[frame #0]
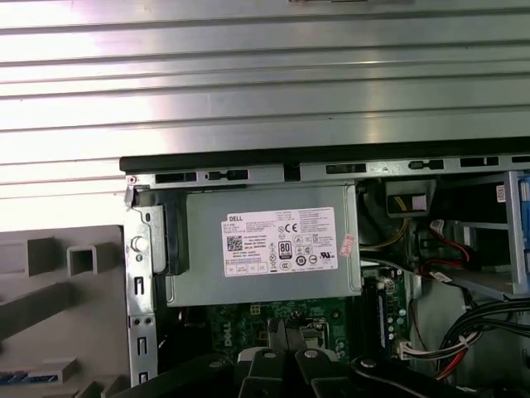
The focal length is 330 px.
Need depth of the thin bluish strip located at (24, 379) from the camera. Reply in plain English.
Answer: About 34.3 centimeters from the camera.
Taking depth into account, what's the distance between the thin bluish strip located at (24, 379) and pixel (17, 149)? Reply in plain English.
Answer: roughly 25.3 centimeters
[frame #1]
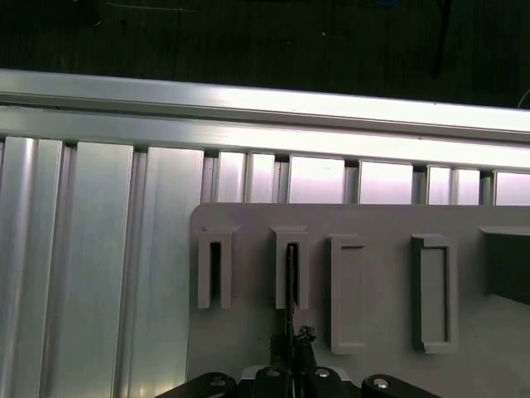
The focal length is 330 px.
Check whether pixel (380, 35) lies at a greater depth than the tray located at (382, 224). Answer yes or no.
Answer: Yes
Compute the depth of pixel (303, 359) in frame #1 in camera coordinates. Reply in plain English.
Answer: 12.6 centimeters, roughly.
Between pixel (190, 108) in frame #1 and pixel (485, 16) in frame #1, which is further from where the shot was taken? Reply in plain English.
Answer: That's pixel (485, 16) in frame #1.
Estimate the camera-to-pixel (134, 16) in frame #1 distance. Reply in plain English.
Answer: It's roughly 96.7 centimeters from the lens.
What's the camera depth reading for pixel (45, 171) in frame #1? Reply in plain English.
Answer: About 17.8 centimeters from the camera.
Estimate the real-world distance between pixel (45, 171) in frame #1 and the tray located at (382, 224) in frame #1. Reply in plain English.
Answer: Around 18.6 centimeters.
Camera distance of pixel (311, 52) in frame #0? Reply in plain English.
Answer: It's about 38.8 centimeters away.
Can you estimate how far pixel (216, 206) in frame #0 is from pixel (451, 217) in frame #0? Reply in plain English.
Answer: 22.1 centimeters or so.
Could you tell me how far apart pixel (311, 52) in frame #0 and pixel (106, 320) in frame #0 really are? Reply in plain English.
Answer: ~38.9 centimeters
